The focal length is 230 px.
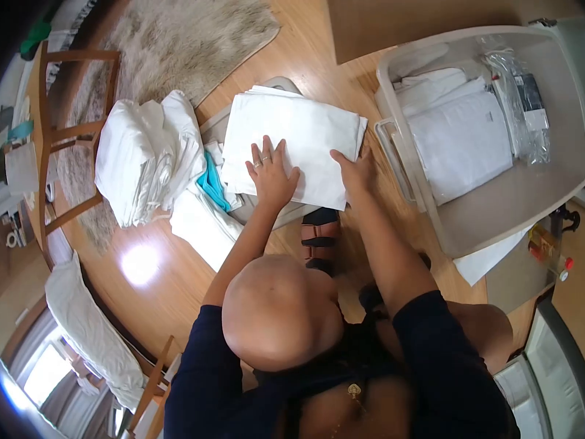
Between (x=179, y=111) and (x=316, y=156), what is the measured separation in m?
0.363

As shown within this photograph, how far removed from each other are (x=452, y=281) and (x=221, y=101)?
0.851 m

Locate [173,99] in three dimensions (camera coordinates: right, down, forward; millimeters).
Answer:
(-325, -318, 474)

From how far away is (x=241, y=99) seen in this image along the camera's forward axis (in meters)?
0.447

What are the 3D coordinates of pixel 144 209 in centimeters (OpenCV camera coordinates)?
(-37.9, -2.9, 48.2)

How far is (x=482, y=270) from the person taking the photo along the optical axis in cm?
50.5

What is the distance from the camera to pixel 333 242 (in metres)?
0.551

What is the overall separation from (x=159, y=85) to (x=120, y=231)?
65.7cm

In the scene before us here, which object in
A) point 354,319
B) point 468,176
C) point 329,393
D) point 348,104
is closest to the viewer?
point 329,393

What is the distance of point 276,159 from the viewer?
0.437 metres

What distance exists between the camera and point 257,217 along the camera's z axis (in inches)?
15.59

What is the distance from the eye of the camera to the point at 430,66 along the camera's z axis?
33.2 centimetres

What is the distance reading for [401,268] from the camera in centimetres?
28.3

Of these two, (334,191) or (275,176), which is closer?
(275,176)

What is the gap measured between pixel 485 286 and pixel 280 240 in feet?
2.334

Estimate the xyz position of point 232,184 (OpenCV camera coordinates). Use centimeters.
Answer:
(-14.0, -8.1, 51.0)

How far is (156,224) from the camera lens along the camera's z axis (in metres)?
0.724

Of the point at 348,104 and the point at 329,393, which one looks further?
the point at 348,104

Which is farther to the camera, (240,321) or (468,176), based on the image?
(468,176)

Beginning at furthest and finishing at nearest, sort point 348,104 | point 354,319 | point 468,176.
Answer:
1. point 354,319
2. point 348,104
3. point 468,176

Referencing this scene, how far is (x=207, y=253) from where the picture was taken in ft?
2.323

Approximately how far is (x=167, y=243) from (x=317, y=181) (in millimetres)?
628

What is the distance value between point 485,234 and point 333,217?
355mm
